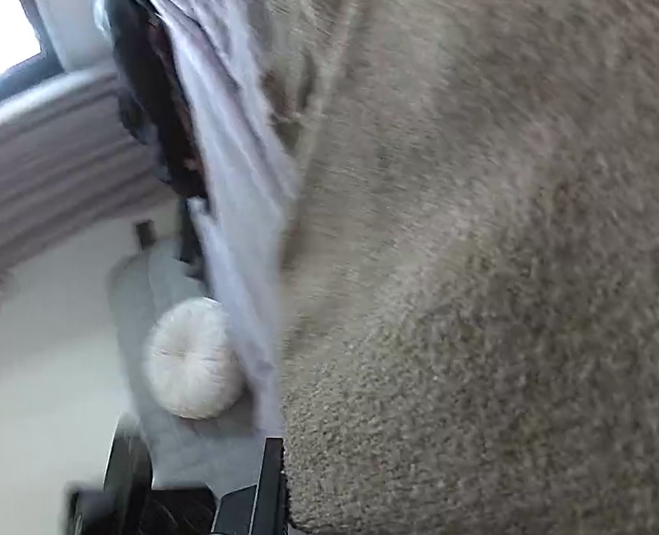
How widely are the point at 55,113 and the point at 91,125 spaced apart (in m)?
0.178

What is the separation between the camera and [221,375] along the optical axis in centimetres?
133.3

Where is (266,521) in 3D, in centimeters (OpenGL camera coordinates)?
(-1.2, -4.8, -8.0)

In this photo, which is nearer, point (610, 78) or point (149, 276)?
point (610, 78)

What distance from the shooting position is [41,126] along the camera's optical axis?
1.580 meters

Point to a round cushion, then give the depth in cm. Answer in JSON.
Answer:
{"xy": [194, 357], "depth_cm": 137.5}

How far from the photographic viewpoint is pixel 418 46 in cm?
8.3

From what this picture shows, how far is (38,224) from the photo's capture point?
194.4 centimetres

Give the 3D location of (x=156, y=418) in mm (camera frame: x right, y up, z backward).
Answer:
(-567, -485, -1430)

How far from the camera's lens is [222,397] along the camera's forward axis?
4.384 feet

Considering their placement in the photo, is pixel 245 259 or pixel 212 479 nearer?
pixel 245 259

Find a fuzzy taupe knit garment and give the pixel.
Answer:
(621, 271)

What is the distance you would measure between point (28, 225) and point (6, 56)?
0.818 meters

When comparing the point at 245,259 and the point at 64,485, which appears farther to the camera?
the point at 64,485

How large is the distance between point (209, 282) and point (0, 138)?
1054 millimetres

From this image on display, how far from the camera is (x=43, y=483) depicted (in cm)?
146.4

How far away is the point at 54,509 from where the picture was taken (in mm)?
1410

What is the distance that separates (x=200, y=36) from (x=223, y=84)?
0.252 ft

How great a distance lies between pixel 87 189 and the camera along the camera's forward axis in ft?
6.457
